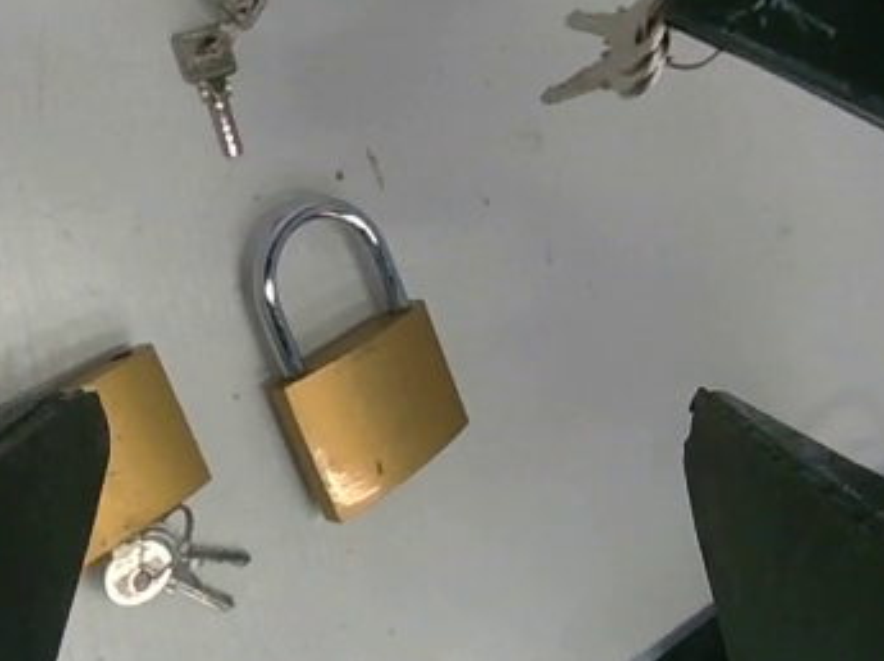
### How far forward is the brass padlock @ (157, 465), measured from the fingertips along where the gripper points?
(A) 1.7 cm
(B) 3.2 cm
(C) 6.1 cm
(C) 6.1 cm

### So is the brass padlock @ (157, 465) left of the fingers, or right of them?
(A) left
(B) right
(A) left

